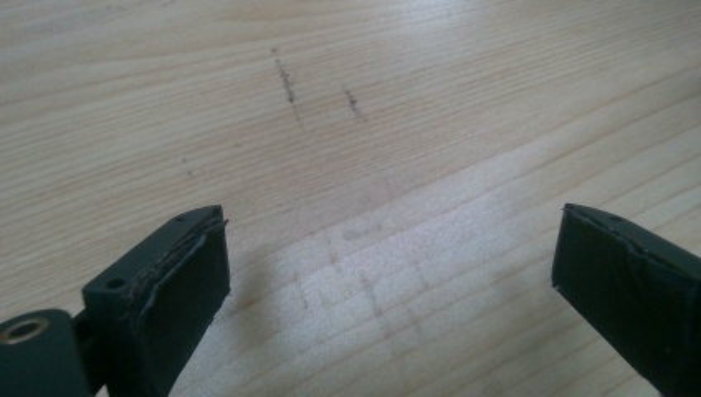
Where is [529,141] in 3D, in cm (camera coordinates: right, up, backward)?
(6.5, 2.0, -12.7)

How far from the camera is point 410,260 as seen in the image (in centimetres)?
11.1

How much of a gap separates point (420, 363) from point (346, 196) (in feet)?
0.181

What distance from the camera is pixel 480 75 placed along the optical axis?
0.457 feet

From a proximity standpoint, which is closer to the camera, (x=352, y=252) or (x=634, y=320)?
(x=634, y=320)

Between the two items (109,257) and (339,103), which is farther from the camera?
(339,103)

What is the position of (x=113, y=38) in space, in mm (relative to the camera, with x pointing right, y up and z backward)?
(-100, 67, -151)

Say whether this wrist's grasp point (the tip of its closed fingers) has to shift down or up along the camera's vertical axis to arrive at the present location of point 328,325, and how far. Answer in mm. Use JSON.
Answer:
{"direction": "down", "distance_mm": 30}

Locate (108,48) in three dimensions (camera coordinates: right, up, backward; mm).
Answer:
(-101, 62, -149)

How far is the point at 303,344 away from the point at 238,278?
28 millimetres

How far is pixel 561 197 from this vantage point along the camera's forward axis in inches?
4.66

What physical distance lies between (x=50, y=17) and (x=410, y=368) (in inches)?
8.00

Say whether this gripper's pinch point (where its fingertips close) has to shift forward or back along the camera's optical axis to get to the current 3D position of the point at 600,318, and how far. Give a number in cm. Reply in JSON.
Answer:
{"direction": "back", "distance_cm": 3.6}

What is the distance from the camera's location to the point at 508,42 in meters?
0.146

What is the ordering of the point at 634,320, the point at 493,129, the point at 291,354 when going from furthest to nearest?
1. the point at 493,129
2. the point at 291,354
3. the point at 634,320

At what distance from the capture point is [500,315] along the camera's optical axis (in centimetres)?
10.4

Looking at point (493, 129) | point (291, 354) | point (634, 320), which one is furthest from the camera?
point (493, 129)

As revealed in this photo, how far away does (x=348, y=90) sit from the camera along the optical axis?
13.8 centimetres

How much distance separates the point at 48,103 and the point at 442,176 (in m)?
0.152

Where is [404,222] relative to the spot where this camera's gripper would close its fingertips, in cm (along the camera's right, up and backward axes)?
(0.7, -0.1, -0.4)

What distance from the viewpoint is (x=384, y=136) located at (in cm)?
12.9

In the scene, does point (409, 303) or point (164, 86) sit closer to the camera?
point (409, 303)

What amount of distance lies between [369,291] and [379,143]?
5.2 centimetres

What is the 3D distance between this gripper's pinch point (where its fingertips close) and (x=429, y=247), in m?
0.017

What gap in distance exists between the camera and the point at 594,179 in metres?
0.121

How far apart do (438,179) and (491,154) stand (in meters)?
0.022

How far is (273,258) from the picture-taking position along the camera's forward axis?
4.42 inches
